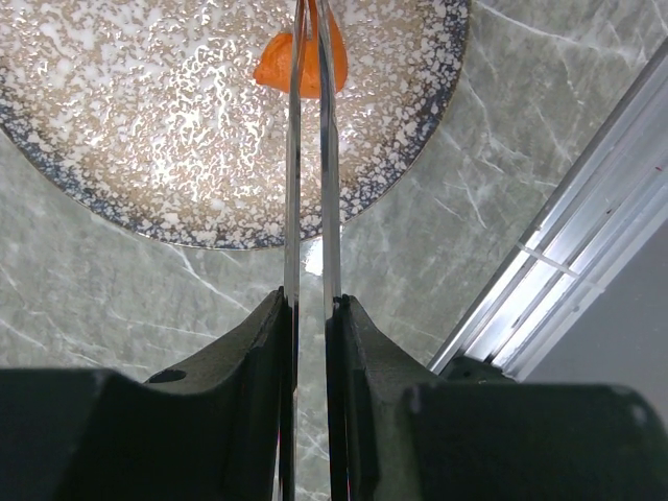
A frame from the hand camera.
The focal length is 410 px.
Compared with the spot at pixel (147, 137), is the spot at pixel (308, 434) farther from the camera? (Y/N)

Y

Compared with the spot at pixel (455, 106), is the spot at pixel (487, 447) farther from the camera? (Y/N)

N

Compared with the spot at pixel (263, 96), is the spot at pixel (638, 183) farther from the camera? (Y/N)

Y

What's the straight distance from the spot at pixel (263, 96) over to the spot at pixel (455, 106), in centimeters? Round it. Say it as you would aloud.

twelve centimetres

